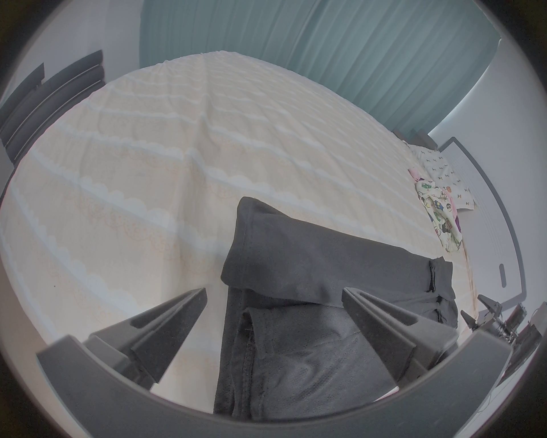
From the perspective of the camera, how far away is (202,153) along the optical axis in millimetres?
148

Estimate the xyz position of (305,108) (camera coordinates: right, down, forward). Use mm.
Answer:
(93, -309, 351)

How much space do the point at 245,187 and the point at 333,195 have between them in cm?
12.4

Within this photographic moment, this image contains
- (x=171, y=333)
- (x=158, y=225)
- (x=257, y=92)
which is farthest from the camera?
(x=257, y=92)

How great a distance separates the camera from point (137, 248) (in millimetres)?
92

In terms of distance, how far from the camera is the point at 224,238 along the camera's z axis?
0.123 m

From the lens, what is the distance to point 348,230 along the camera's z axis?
0.180 m

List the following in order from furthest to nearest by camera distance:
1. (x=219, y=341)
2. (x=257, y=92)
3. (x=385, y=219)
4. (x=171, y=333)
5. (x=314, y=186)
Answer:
(x=257, y=92)
(x=385, y=219)
(x=314, y=186)
(x=219, y=341)
(x=171, y=333)

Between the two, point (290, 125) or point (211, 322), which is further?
point (290, 125)

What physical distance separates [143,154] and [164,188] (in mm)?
63

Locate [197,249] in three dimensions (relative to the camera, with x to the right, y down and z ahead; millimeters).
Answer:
(-59, 24, 109)

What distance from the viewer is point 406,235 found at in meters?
0.241

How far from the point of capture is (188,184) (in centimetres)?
12.5

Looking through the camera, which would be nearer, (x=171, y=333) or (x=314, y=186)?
(x=171, y=333)

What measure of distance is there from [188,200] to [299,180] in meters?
0.133

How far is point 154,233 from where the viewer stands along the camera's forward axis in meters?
0.101

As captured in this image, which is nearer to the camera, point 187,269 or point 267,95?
point 187,269

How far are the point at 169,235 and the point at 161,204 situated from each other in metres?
0.031

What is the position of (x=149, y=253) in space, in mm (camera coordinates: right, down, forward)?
(-97, 27, 94)

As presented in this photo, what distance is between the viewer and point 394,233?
8.82 inches

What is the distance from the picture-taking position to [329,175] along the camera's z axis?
22.2cm

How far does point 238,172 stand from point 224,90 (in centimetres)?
26.4

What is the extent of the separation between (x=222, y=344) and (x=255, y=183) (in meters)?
0.151
